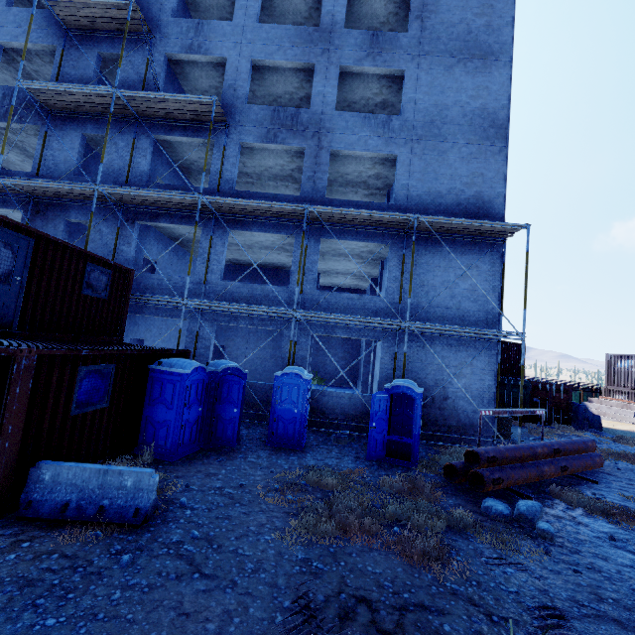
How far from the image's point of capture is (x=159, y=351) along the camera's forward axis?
8961 millimetres

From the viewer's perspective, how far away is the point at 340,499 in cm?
644

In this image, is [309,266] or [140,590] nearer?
[140,590]

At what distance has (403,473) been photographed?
8.51 meters

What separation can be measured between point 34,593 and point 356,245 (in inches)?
561

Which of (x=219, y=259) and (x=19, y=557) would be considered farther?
(x=219, y=259)

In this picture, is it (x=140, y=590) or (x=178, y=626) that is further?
(x=140, y=590)

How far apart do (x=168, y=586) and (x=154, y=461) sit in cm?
429

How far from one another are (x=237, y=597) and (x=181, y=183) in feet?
62.5

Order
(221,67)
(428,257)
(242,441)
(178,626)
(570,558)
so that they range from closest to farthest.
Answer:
(178,626) → (570,558) → (242,441) → (428,257) → (221,67)

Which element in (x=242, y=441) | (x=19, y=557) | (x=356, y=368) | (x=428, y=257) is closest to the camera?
(x=19, y=557)

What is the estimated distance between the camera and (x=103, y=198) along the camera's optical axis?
43.0 feet

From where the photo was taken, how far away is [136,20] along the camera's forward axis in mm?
13742

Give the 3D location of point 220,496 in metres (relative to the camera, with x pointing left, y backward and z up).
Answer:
(1.92, -6.32, -3.56)

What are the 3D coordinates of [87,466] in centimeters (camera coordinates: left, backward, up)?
(381, -527, -248)

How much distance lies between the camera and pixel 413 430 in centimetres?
930

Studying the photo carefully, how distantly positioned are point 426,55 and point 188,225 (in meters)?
12.9

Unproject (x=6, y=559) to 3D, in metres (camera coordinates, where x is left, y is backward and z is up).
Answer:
(4.01, -4.09, -3.11)

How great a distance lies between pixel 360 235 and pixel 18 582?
41.9ft

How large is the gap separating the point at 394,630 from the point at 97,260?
434 inches

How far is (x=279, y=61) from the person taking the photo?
46.8 ft

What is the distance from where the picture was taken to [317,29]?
14.4 m

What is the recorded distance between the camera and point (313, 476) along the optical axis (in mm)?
7441
